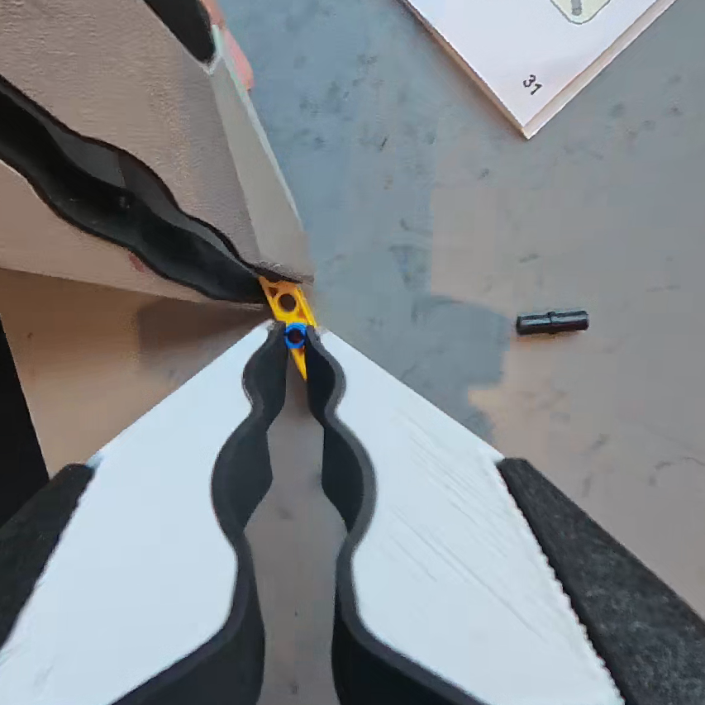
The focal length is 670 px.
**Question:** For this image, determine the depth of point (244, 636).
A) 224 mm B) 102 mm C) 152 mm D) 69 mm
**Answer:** D) 69 mm

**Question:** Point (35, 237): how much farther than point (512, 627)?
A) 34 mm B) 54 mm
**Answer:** B) 54 mm

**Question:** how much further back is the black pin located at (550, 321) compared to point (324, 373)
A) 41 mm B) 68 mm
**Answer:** A) 41 mm

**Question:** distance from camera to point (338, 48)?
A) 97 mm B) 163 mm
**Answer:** B) 163 mm

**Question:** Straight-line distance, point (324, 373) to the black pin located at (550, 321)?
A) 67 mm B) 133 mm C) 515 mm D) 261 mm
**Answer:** A) 67 mm

